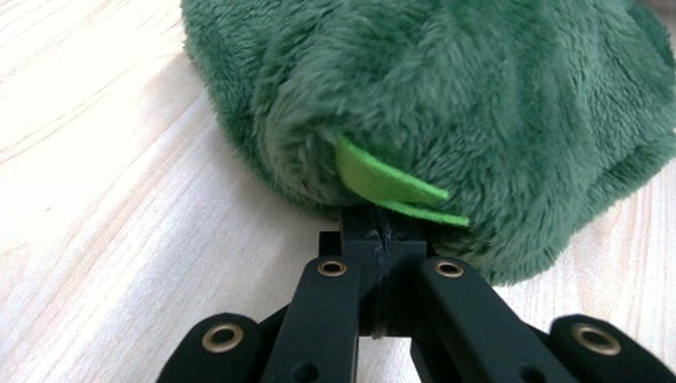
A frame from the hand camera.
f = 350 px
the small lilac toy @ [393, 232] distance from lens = No small lilac toy in view.
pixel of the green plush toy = [447, 104]
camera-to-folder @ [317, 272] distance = Not visible.
